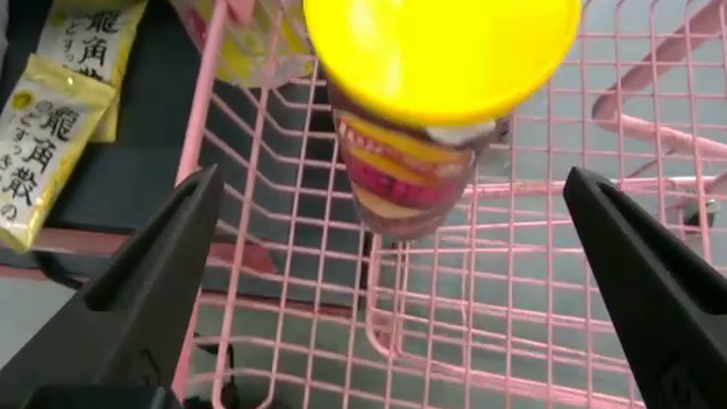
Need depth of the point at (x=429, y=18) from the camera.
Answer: 103 mm or so.
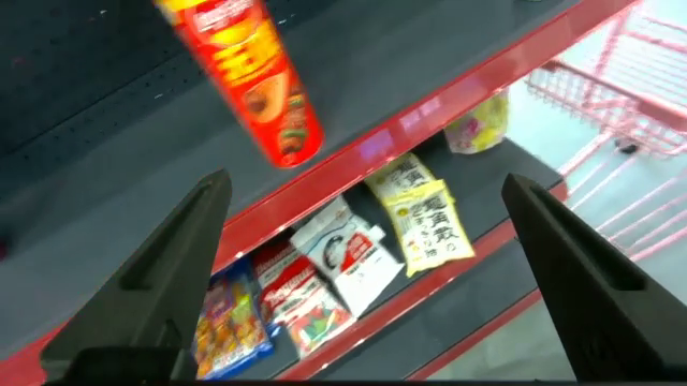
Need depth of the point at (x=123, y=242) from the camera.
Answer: 383 mm or so.
